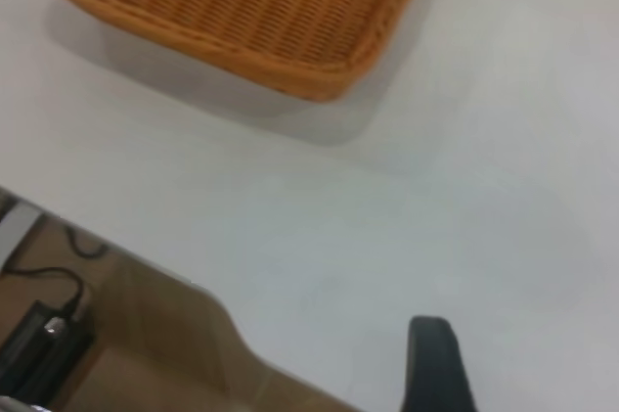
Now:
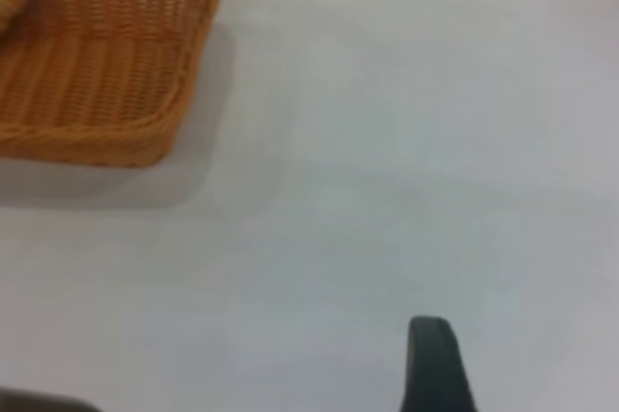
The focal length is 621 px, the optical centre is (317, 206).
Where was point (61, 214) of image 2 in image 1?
[235, 126]
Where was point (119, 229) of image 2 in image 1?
[280, 154]
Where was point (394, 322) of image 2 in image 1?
[509, 319]
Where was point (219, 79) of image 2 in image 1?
[407, 33]
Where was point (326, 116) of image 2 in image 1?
[502, 97]
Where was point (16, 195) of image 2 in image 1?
[201, 98]
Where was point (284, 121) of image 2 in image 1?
[459, 91]
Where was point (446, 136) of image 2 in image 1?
out of view
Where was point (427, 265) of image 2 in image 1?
[559, 275]
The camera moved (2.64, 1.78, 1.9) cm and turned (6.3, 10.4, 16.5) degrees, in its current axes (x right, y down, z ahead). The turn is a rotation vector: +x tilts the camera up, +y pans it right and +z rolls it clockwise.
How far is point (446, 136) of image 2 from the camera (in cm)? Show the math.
Same point in image 1: out of view, so can't triangulate
Depth by eye: about 52.3 cm
